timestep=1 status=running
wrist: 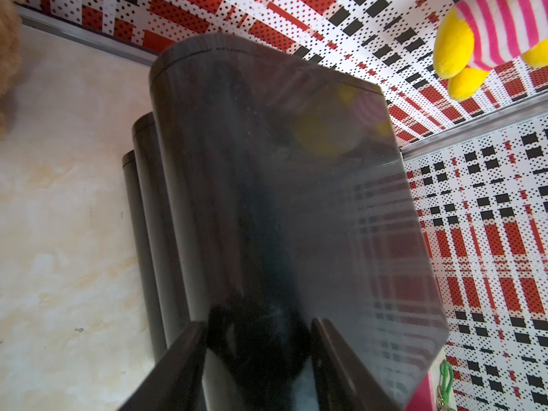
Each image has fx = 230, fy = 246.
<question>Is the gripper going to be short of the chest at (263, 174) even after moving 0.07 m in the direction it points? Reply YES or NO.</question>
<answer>NO</answer>
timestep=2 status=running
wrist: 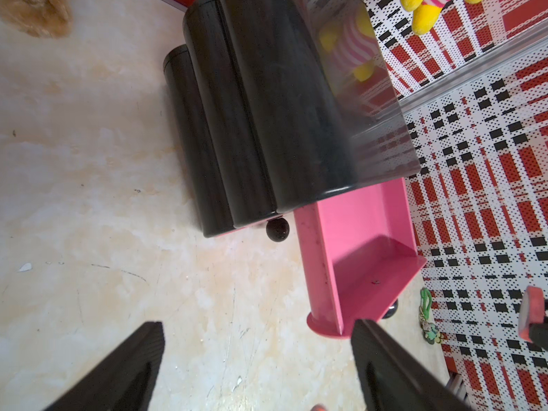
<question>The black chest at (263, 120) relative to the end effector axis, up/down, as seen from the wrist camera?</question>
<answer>According to the wrist camera, the black chest at (263, 120) sits relative to the claw's center line at 0.061 m up.</answer>
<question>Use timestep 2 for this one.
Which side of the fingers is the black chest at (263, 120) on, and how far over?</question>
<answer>I need to move sideways to line up with the black chest at (263, 120), and the move is 0.006 m right.</answer>
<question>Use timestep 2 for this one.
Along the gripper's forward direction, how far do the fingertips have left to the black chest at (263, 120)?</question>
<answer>Depth-wise, along the approach, the black chest at (263, 120) lies in front of the fingers by 0.107 m.</answer>
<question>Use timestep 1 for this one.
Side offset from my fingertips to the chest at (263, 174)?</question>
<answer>Centering the tool tip on the chest at (263, 174) calls for a sideways translation of 0.004 m right.</answer>
